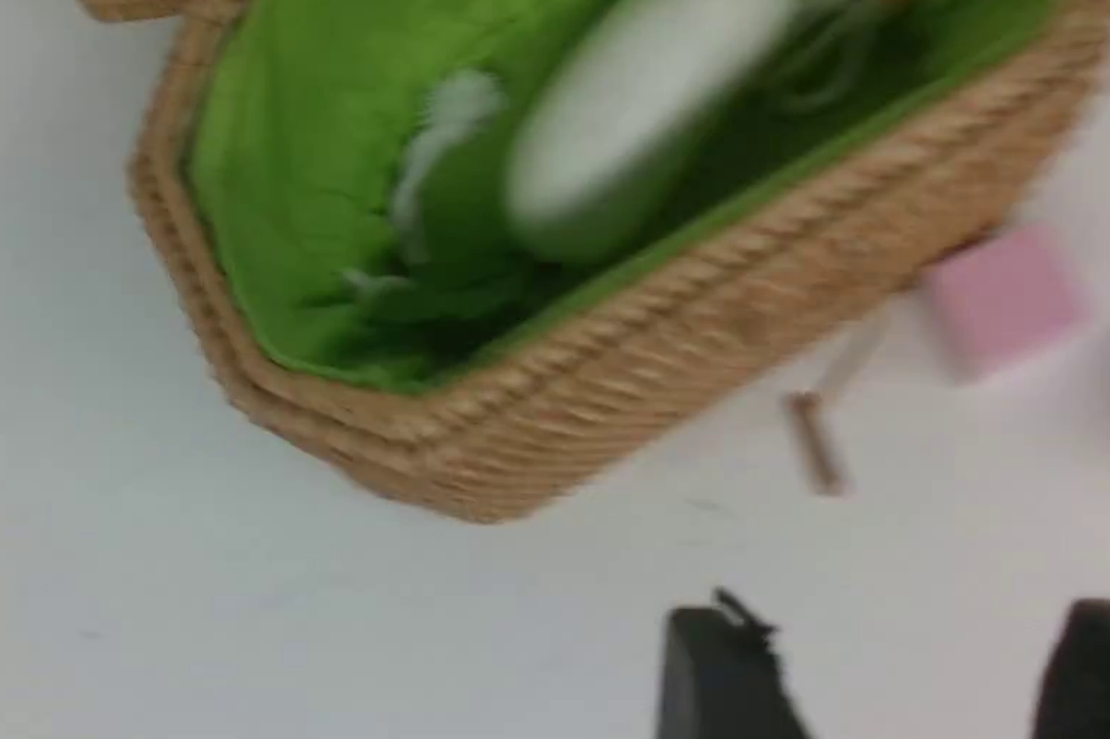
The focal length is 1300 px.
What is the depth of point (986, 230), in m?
0.410
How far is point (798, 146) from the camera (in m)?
0.440
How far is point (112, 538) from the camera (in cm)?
49.6
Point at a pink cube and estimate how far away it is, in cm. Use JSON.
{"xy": [1003, 289], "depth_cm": 40.4}
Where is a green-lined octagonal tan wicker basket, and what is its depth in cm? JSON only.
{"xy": [475, 449], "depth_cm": 35.5}
